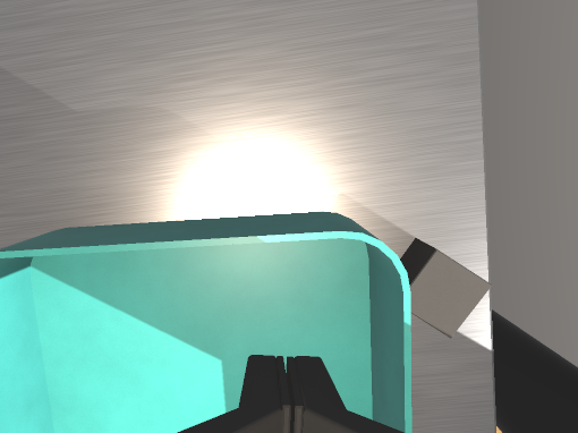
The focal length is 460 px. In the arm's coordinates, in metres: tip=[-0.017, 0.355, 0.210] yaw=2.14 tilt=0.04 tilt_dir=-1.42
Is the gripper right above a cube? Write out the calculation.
Cube: pixel (441, 287)
Spot straight below the gripper: (275, 262)
Error right in the picture ≈ 0.086 m
Error up in the picture ≈ -0.004 m
Picture right, in the arm's axes = (cos(yaw), sin(yaw)) = (cos(2.14), sin(2.14)) = (-0.539, 0.842)
Picture up, in the arm's axes = (-sin(yaw), cos(yaw)) = (-0.842, -0.539)
Move = error right × picture right + error up × picture up = 0.086 × (-0.539, 0.842) + (-0.004) × (-0.842, -0.539) = (-0.043, 0.075) m
Target = tip + move = (-0.017, 0.355) + (-0.043, 0.075) = (-0.060, 0.430) m
Length of the move = √((-0.043)² + 0.075²) = 0.086 m
Lined up (within 0.02 m)? 0.086 ≥ 0.02, so no
